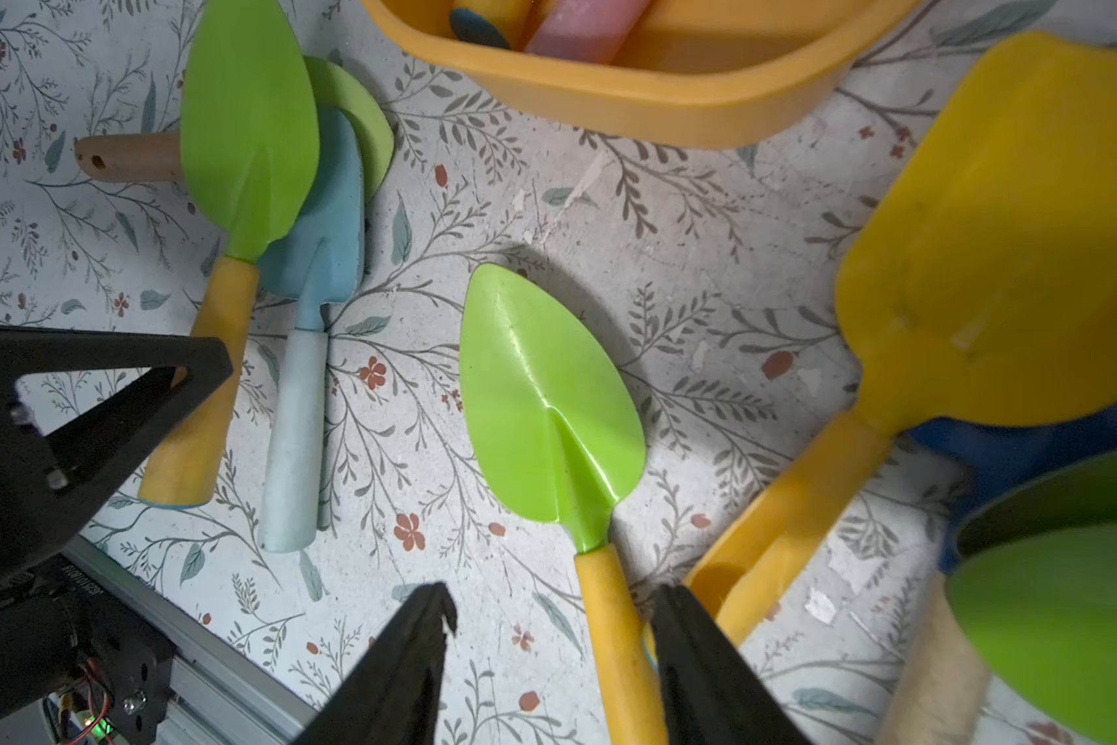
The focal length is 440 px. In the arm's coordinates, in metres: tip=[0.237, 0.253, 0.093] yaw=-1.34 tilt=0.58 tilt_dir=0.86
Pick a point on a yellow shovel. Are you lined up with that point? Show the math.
Yellow shovel: pixel (1020, 279)
Going straight down, the gripper lands at: (632, 496)
Gap right in the picture ≈ 0.110 m
Gap up in the picture ≈ 0.072 m
Picture right, in the arm's axes = (cos(yaw), sin(yaw)) = (cos(-1.34), sin(-1.34)) = (0.229, -0.973)
Picture up, in the arm's axes = (-sin(yaw), cos(yaw)) = (0.973, 0.229)
Move = gap right * picture right + gap up * picture up = 0.110 * (0.229, -0.973) + 0.072 * (0.973, 0.229) = (0.095, -0.091) m
Target = tip + move = (0.237, 0.253) + (0.095, -0.091) = (0.332, 0.162) m
Distance to move = sqrt(0.095^2 + (-0.091)^2) = 0.132 m
Lined up (within 0.02 m)? 0.132 >= 0.02, so no
